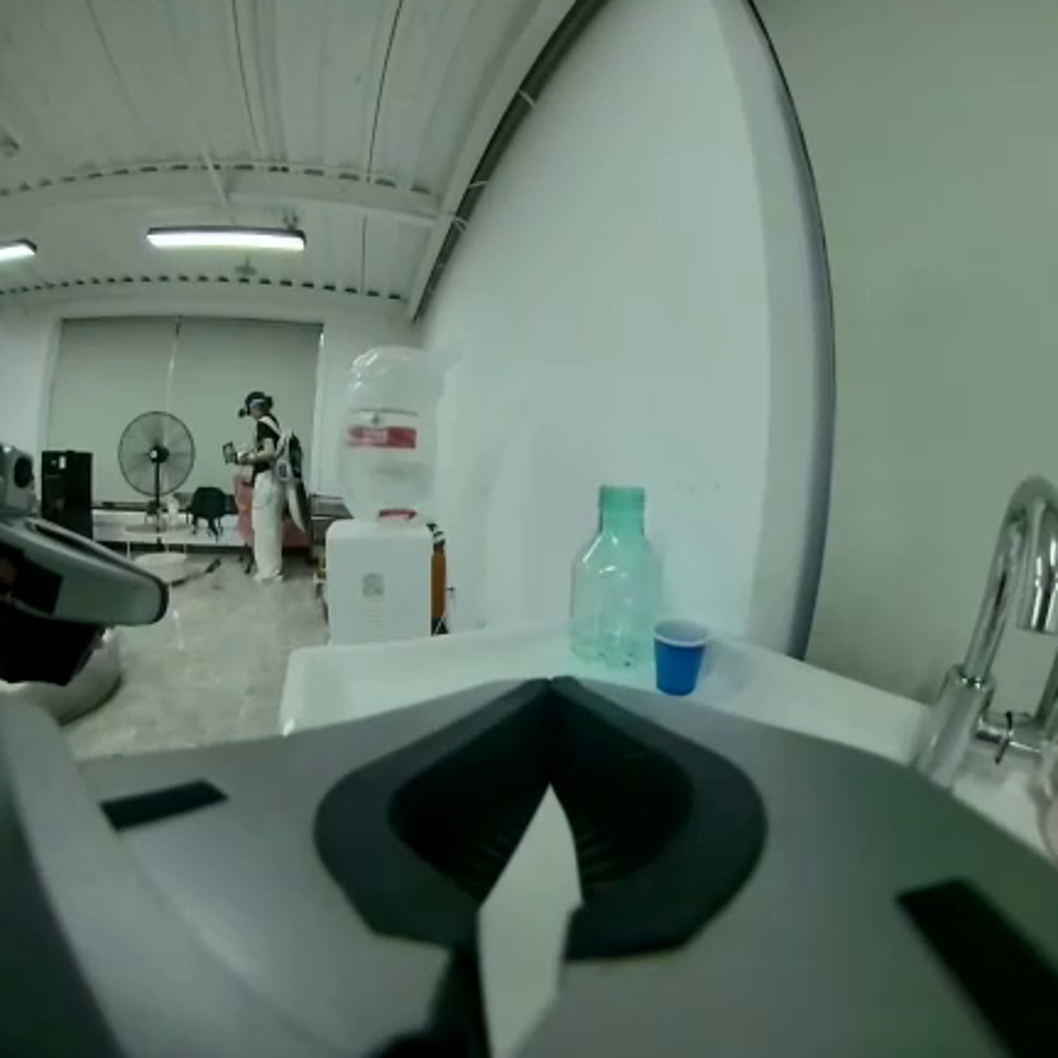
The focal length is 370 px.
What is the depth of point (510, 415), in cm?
122.9
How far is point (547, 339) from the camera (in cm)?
100.4
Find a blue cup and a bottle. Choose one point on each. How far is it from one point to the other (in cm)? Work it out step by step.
Blue cup: at (679, 640), depth ≈ 40.4 cm
Bottle: at (615, 589), depth ≈ 46.6 cm
Gap across the image ≈ 8.2 cm
Depth gap = 46.6 − 40.4 = 6.2 cm
Total distance = √(gap across the image² + depth gap²) = √(8.2² + 6.2²) = 10.3 cm
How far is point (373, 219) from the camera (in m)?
2.388
